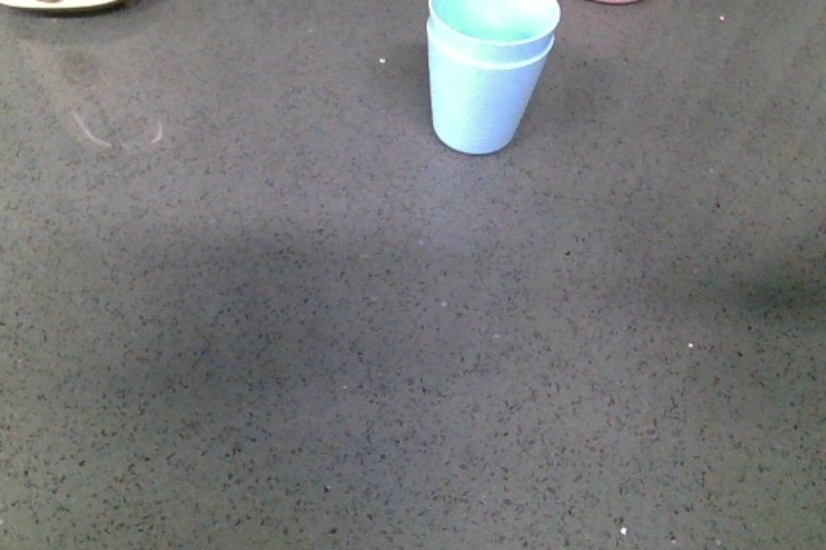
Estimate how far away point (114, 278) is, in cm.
35.1
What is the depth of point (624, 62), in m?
0.491
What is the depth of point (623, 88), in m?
0.466
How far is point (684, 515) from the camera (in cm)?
27.9
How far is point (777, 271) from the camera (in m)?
0.366
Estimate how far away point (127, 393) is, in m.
0.308
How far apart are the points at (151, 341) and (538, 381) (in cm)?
20.9
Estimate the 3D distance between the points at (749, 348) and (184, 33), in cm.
46.2
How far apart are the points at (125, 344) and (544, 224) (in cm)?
25.7
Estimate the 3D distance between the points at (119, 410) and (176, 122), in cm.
21.3
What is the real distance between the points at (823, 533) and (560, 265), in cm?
17.3
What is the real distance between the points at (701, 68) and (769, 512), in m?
0.341
